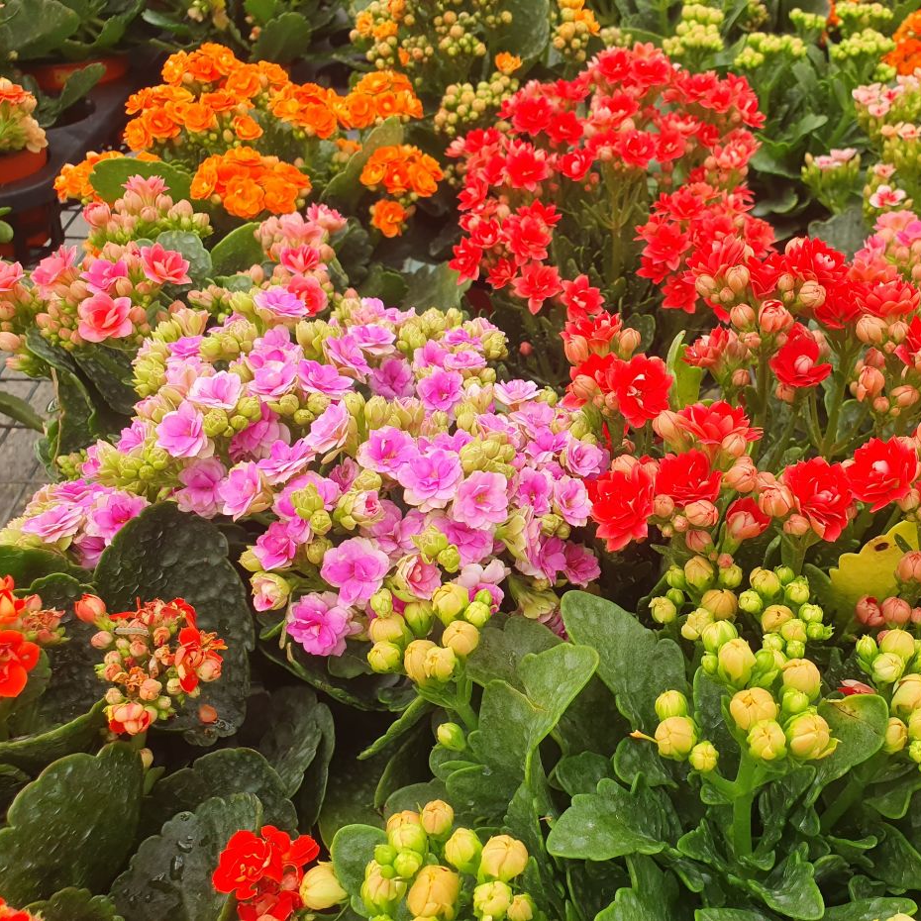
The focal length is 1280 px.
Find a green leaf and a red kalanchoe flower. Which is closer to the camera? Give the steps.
Green leaf: at (192, 578), depth ≈ 46.7 cm
Red kalanchoe flower: at (622, 504), depth ≈ 41.6 cm
Depths: 41.6 < 46.7
Closer to the camera: red kalanchoe flower
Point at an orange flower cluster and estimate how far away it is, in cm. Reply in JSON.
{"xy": [250, 183], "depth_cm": 62.1}
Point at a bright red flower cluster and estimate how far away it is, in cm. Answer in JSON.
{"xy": [609, 177], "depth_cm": 60.8}
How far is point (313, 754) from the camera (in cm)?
45.2
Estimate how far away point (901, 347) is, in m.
0.434
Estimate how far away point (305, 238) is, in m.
0.597
